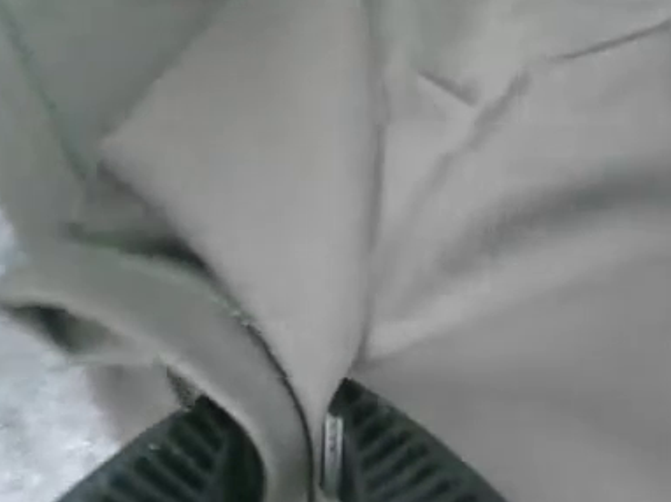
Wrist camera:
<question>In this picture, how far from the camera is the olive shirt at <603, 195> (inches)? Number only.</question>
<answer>6.5</answer>
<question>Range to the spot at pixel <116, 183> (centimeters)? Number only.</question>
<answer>14.2</answer>
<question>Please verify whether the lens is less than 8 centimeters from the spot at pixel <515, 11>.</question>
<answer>no</answer>
